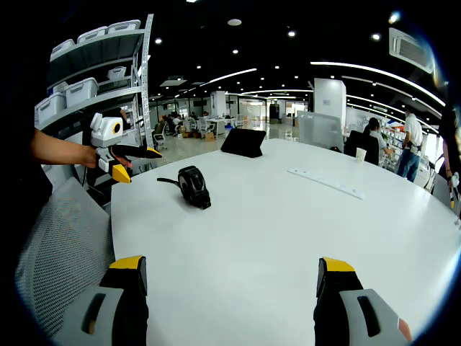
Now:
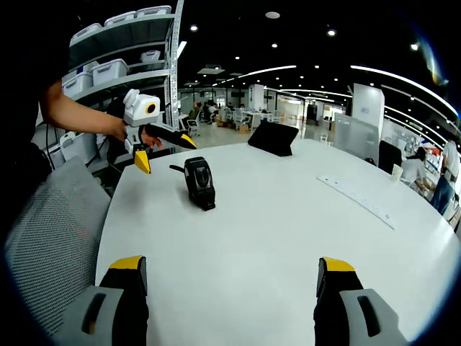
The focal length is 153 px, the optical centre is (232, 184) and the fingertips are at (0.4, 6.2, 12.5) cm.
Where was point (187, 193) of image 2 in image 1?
[182, 198]
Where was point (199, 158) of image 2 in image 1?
[191, 166]
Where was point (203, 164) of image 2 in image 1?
[196, 171]
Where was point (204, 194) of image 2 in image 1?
[201, 195]
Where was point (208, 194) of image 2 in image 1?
[203, 195]
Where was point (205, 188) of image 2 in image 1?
[201, 190]
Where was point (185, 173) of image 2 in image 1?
[179, 181]
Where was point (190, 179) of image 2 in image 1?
[187, 185]
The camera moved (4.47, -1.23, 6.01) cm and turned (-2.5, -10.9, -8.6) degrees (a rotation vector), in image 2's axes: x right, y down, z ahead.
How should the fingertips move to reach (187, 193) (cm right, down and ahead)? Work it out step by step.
Same point in image 1: (182, 198)
Lens distortion: small
With the camera's turn undone = (182, 198) rotated by (2.5, 10.9, 8.6) degrees = (212, 186)
Shift in x = 212 − 187 = 25 px
Pixels from centre = 212 − 232 = -20 px
Depth = (focal length × move right − pixels from centre × move ahead) ÷ shift = (153 × 4.47 − (-20) × 6.01) ÷ 25 = (683.91 − (-120.2)) ÷ 25 = 804.11 ÷ 25 = 32.2 cm
Right of the camera ≈ -9.8 cm
Down from the camera ≈ 2.0 cm
Offset = (right, down, depth) − fingertips = (-9.8, 2.0, 32.2) − (0.4, 6.2, 12.5) = (-10.2, -4.2, 19.7) cm
Between the fingers? no
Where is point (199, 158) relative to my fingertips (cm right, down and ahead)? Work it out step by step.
Same point in image 1: (191, 166)
Lens distortion: small
With the camera's turn undone = (191, 166) rotated by (2.5, 10.9, 8.6) degrees = (224, 156)
Shift in x = 224 − 199 = 25 px
Pixels from centre = 224 − 232 = -8 px
Depth = (focal length × move right − pixels from centre × move ahead) ÷ shift = (153 × 4.47 − (-8) × 6.01) ÷ 25 = (683.91 − (-48.08)) ÷ 25 = 731.99 ÷ 25 = 29.3 cm
Right of the camera = (x − centre x) × depth ÷ focal length = (199 − 232) × 29.3 ÷ 153 = -6.3 cm
Down from the camera = (y − centre y) × depth ÷ focal length = (158 − 184) × 29.3 ÷ 153 = -5.0 cm
Offset = (right, down, depth) − fingertips = (-6.3, -5.0, 29.3) − (0.4, 6.2, 12.5) = (-6.7, -11.2, 16.8) cm
Between the fingers? no
